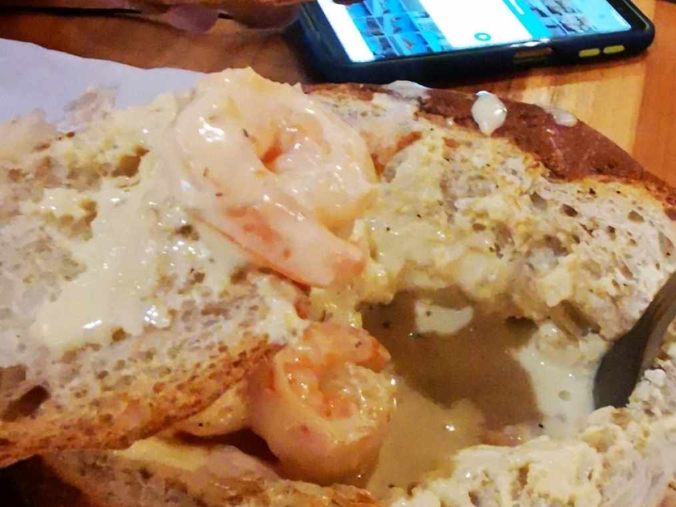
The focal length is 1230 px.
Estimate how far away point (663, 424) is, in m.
0.25
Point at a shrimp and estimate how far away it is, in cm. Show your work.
Position in the image: (274, 174)
Endpoints: (194, 96), (362, 266)
Span in pixels = √((362 − 194)² + (266 − 96)²) = 239 px
True span ≈ 4.5 cm
Depth = focal length × true span / span in pixels = 1230 × 4.5 / 239 = 23.2 cm
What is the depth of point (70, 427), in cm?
21.5
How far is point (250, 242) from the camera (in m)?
0.23
